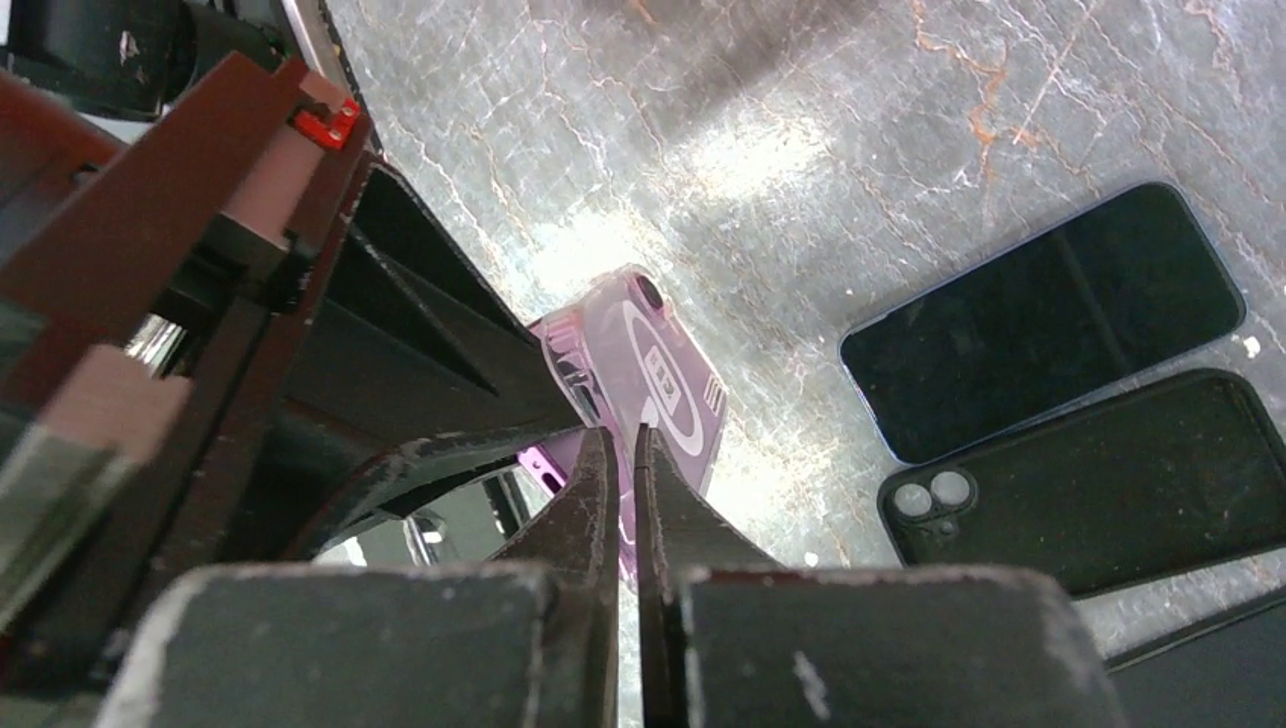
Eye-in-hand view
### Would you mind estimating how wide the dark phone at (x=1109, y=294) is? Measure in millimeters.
It's about 69 mm across.

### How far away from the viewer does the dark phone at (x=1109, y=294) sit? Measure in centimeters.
Its depth is about 26.8 cm.

